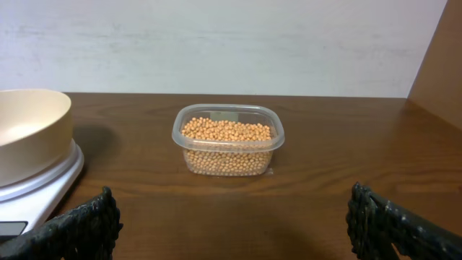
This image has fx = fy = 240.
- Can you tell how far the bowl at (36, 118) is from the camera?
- approximately 34.7 centimetres
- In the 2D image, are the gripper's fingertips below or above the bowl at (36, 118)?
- below
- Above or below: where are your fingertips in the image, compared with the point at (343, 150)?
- below
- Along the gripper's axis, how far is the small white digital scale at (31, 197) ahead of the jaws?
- approximately 14.3 centimetres
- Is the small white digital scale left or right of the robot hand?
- left
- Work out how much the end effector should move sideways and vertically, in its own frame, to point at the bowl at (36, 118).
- 29.0 centimetres to the left; 5.9 centimetres down
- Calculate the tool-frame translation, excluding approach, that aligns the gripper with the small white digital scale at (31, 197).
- 23.5 centimetres to the left; 11.7 centimetres down
